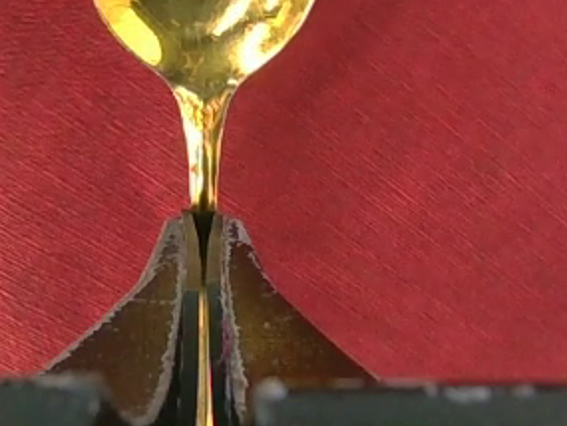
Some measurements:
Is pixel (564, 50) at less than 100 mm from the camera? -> Nope
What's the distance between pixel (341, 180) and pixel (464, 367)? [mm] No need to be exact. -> The distance is about 70 mm.
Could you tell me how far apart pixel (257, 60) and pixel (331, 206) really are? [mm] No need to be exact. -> Just about 68 mm.
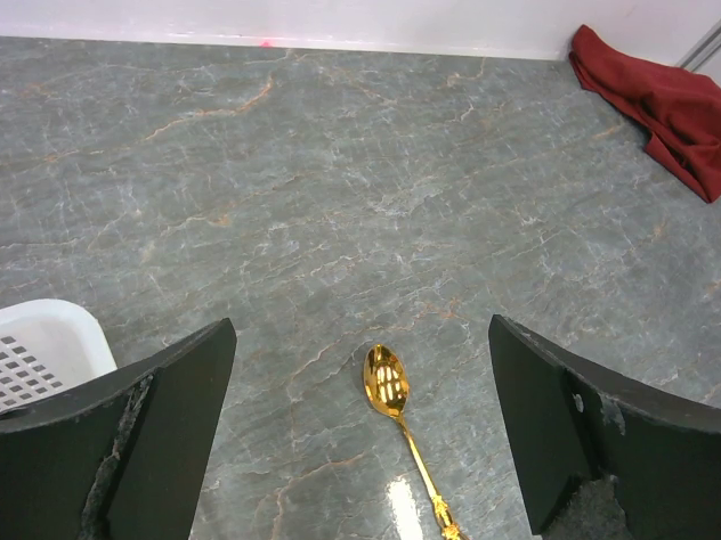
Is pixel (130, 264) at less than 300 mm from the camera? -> Nope
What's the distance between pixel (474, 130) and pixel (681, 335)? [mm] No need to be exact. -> The distance is about 370 mm.
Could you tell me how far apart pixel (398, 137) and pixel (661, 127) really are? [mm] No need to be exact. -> Just about 441 mm.
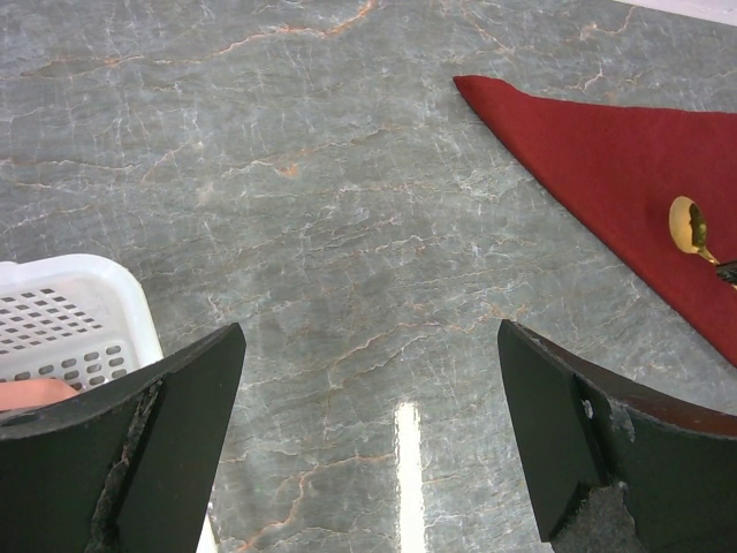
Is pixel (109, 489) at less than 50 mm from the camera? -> Nope
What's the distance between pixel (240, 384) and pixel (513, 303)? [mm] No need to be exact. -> The distance is about 265 mm.
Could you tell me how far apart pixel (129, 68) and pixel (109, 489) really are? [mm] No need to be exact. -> Just about 429 mm.
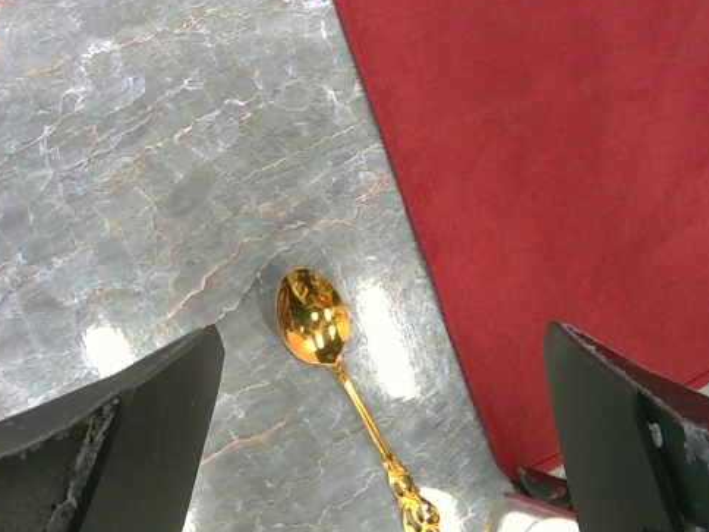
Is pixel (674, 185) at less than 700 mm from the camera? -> Yep
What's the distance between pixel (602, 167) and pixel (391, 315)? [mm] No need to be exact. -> The distance is about 199 mm.
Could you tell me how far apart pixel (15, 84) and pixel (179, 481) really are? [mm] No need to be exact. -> Just about 287 mm.
